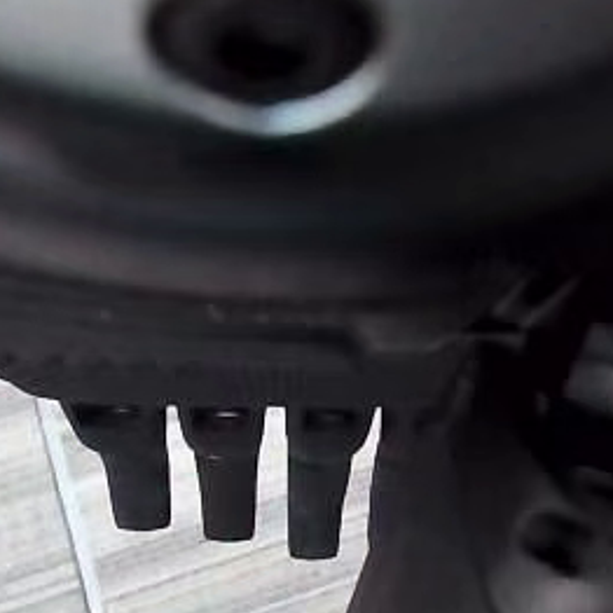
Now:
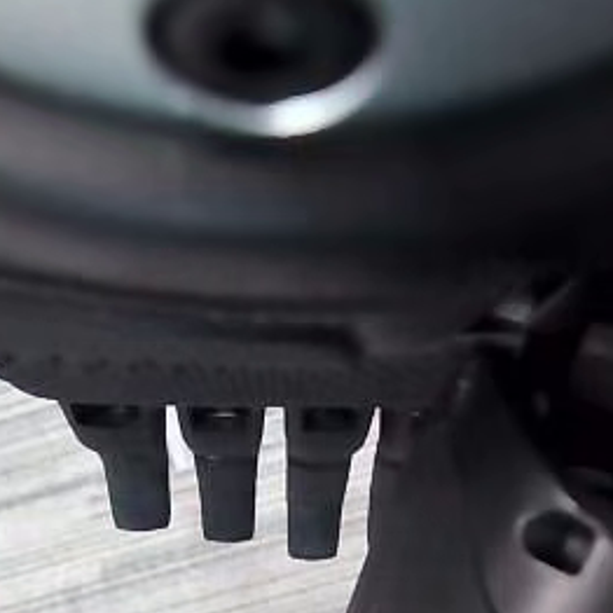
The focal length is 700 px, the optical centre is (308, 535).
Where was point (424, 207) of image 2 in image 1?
on the gripper
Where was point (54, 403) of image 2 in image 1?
moved
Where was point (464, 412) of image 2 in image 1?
on the gripper
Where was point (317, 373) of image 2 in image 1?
on the gripper
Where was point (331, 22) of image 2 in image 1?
on the gripper
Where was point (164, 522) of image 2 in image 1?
on the gripper
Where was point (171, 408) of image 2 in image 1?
on the gripper
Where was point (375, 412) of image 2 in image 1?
on the gripper
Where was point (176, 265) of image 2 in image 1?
on the gripper
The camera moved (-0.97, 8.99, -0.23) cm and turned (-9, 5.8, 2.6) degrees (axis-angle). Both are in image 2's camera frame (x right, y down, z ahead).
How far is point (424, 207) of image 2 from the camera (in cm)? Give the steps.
Match in image 1: it moves with the camera, so can't triangulate
Depth by eye: about 4.9 cm
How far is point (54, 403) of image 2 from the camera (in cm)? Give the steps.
Match in image 1: it moved, so can't triangulate
Depth by eye: about 6.5 cm
